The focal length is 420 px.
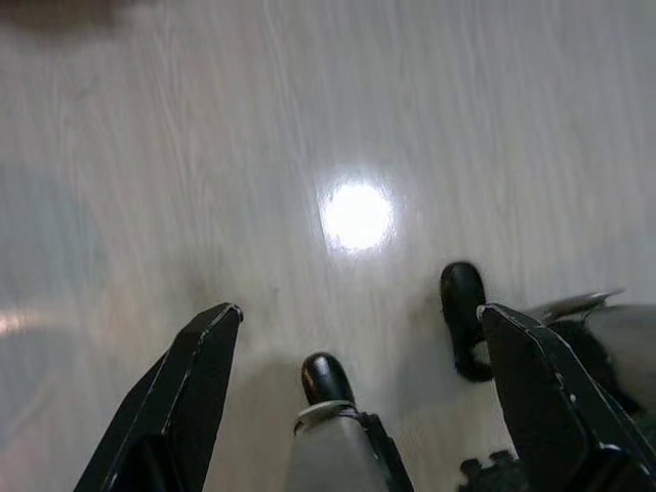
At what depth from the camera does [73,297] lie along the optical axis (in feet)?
2.055

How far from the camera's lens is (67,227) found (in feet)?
2.053

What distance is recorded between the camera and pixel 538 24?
0.678m

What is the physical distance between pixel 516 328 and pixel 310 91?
623 millimetres

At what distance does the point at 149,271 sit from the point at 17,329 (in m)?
0.210

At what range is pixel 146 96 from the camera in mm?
636

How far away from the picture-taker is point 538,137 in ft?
2.256

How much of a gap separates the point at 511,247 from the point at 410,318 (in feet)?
0.674

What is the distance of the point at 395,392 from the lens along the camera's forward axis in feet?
2.179

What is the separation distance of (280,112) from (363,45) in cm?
17.2

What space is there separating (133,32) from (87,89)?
0.370ft

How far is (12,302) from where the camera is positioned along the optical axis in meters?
0.618

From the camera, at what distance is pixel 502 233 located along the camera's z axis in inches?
26.98

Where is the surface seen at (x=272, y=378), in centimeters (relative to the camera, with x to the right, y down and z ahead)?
(-9.3, 21.2, 65.3)

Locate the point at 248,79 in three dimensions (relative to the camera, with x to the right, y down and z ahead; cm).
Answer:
(-12.9, -25.7, 64.9)

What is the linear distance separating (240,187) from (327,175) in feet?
0.452

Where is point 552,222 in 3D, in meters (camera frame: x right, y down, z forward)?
(0.369, -0.035, 0.689)

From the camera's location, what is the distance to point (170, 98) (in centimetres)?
63.9
